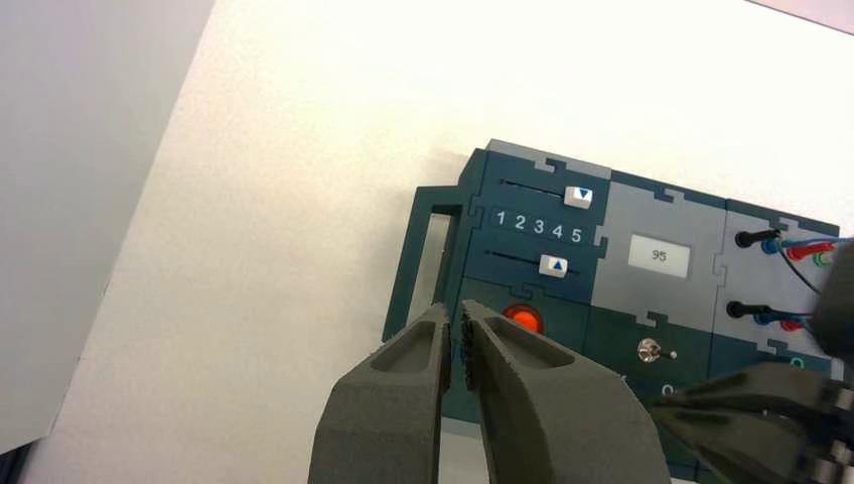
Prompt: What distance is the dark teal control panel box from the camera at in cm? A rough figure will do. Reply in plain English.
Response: The distance between the lens and the dark teal control panel box is 33 cm.

